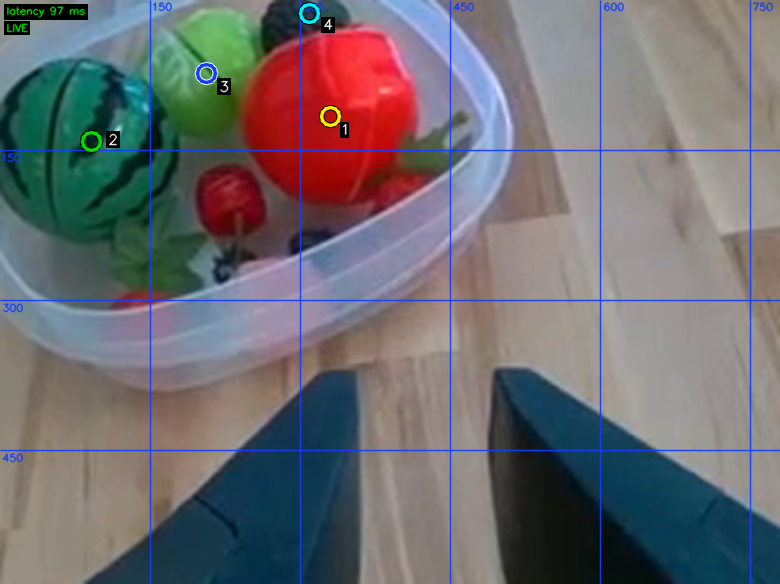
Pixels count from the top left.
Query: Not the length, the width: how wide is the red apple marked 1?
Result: 2.1 inches
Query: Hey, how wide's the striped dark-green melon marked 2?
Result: 2.2 inches
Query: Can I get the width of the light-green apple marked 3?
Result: 1.4 inches
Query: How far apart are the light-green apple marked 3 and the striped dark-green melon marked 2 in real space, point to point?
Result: 1.8 inches
